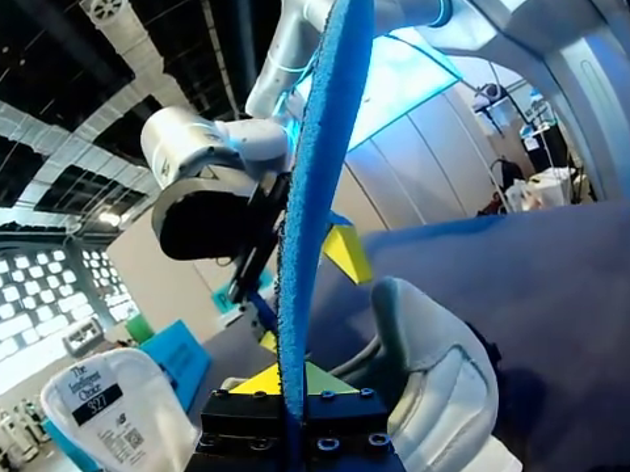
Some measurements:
The surface at (88, 413) from the shoe seen at (445, 396), distance (metres)?
Roughly 0.17 meters.
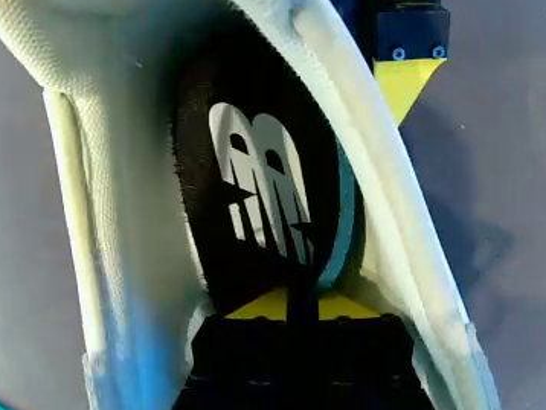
The dark insole seen at (253, 177) from the surface at (424, 3), distance (metres)?
Roughly 0.07 meters.
